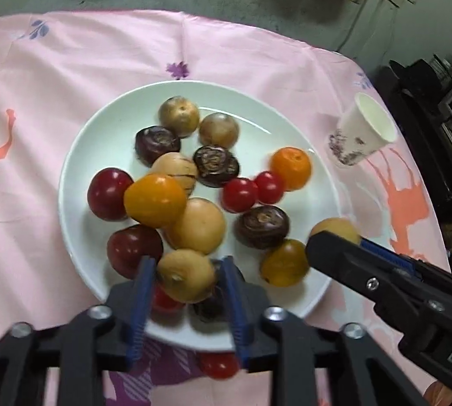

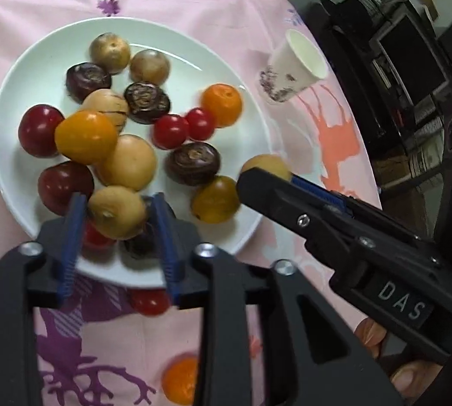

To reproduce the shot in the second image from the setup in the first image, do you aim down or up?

down

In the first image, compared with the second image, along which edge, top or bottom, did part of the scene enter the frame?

top

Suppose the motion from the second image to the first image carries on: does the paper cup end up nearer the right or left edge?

right

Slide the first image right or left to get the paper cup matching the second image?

left

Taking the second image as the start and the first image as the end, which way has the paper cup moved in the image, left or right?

right

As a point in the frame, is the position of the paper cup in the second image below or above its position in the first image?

above

